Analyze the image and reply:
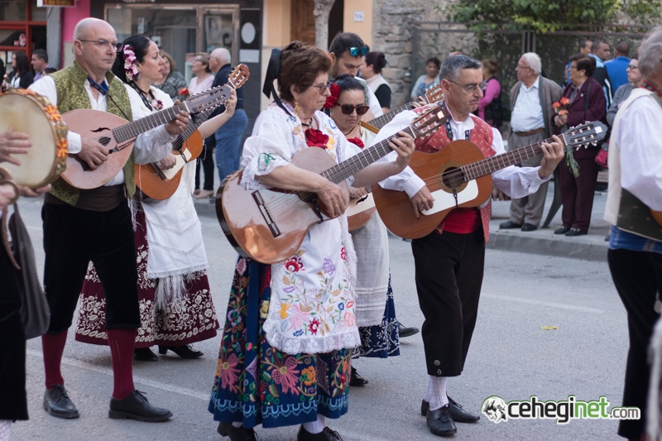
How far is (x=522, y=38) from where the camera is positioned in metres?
15.3

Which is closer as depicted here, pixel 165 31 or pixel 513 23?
pixel 513 23

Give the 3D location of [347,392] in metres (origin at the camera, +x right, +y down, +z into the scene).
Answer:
(0.07, 0.79, 4.36)

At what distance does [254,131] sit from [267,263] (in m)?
0.62

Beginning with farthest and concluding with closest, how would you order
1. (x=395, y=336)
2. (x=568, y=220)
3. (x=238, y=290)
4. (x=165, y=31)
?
1. (x=165, y=31)
2. (x=568, y=220)
3. (x=395, y=336)
4. (x=238, y=290)

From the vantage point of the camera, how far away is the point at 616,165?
3.85 metres

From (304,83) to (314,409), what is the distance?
1.46 metres

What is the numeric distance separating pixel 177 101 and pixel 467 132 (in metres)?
1.50

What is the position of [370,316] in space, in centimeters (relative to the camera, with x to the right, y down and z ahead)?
(23, 55, 544)

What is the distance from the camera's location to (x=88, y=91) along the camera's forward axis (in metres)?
4.79

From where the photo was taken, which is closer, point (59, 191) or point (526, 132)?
point (59, 191)

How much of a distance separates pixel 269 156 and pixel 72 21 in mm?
18317

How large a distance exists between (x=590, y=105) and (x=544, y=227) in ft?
5.12

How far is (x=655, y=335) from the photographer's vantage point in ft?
6.90

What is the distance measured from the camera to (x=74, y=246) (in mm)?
4707

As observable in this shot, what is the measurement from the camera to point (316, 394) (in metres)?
4.23

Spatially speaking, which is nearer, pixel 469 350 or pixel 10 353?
pixel 10 353

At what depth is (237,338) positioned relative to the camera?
14.1ft

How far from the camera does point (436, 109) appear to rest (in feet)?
14.8

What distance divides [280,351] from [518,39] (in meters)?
12.4

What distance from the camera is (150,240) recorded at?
5914 millimetres

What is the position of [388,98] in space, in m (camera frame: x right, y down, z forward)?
(0.46, -0.97, 7.50)

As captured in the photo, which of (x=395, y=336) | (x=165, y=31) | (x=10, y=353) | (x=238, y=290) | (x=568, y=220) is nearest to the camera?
(x=10, y=353)
